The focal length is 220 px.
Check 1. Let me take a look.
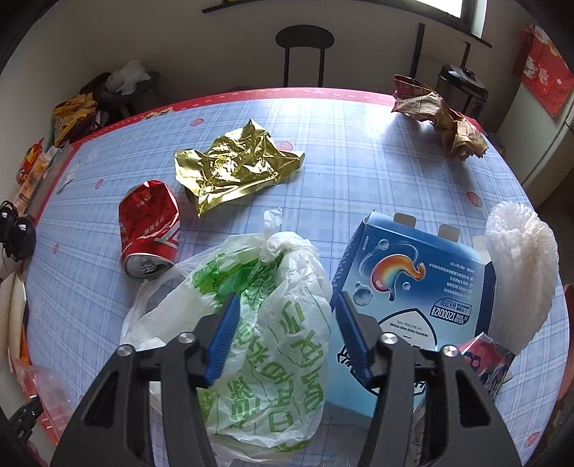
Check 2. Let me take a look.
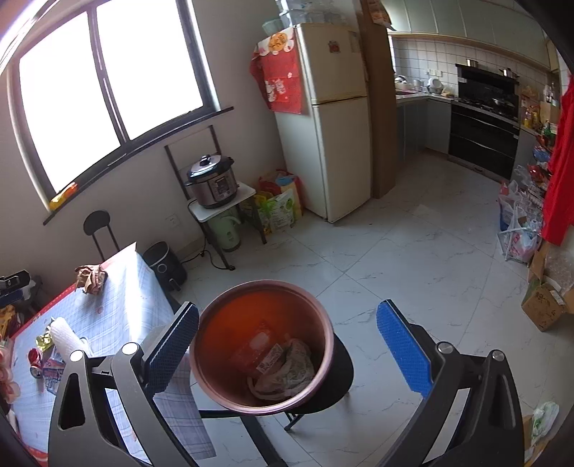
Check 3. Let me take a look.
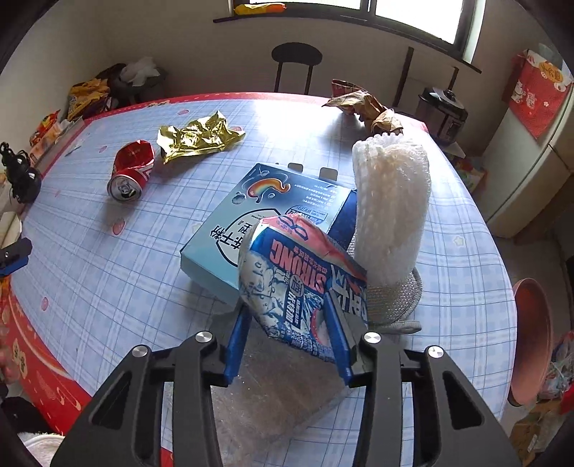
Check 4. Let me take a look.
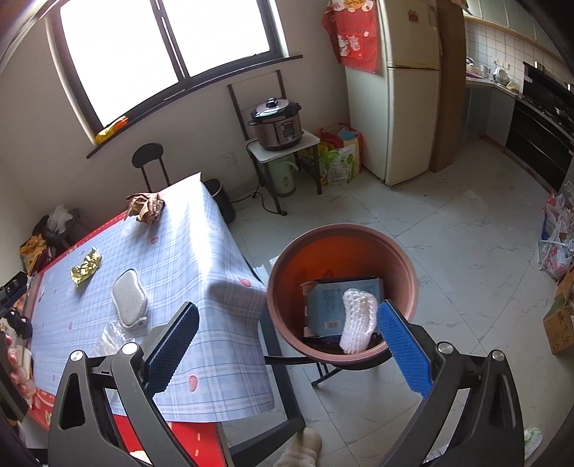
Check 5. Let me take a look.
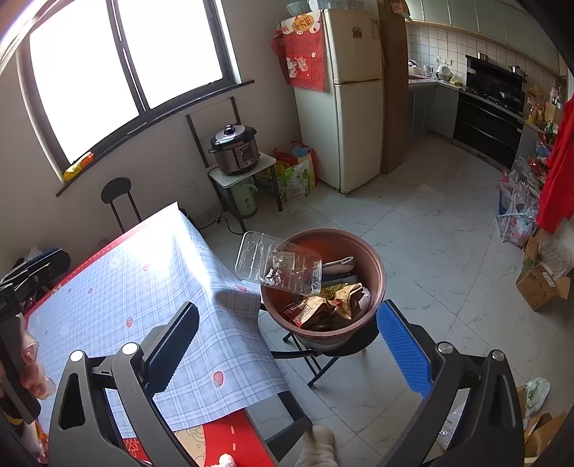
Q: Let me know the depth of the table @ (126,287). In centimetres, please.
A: 47.5 centimeters
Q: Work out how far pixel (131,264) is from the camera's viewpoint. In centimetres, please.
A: 52.9 centimeters
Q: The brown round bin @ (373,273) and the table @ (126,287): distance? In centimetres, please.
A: 63.1 centimeters
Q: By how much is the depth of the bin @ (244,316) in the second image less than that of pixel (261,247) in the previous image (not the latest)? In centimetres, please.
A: 91.5 centimeters
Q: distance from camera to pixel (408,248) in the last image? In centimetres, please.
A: 126.4 centimeters
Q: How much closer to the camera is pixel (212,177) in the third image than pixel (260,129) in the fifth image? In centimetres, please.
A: 130.5 centimeters
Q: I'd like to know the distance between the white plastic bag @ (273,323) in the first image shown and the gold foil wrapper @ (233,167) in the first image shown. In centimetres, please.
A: 19.8 centimeters
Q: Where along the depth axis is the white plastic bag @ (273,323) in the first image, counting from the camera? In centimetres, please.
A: 10.4 centimeters
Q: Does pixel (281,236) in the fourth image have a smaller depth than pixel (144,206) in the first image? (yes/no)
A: no
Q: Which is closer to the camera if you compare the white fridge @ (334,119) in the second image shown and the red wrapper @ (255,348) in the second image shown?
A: the red wrapper
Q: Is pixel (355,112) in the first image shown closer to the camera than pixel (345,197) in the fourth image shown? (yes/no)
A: yes
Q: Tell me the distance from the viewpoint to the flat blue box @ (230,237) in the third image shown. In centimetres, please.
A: 19.2 centimeters
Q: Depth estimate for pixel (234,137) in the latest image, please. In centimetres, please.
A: 114.2 centimeters
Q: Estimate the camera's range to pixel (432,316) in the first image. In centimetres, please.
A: 12.2 centimeters
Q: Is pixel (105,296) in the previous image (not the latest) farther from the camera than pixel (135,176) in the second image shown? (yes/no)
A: no
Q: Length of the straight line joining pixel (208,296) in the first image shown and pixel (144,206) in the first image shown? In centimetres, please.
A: 13.6 centimeters
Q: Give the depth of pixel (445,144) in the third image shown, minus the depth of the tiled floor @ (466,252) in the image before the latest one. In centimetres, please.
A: -14.5 centimeters
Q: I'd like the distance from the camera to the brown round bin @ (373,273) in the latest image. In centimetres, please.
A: 46.0 centimeters
